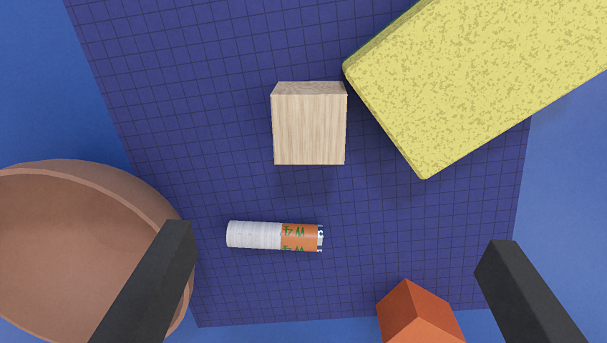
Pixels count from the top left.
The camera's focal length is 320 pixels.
camera depth of the surface at 399,276	247mm
camera depth of the battery near 275,236	215mm
camera depth of the sponge near 473,70	147mm
camera depth of the bowl near 74,244	236mm
camera depth of the block near 309,122	159mm
camera depth of the surface at 18,315	208mm
the surface at 396,280 observed depth	249mm
the surface at 418,246 vs the surface at 477,0 closest	the surface at 477,0
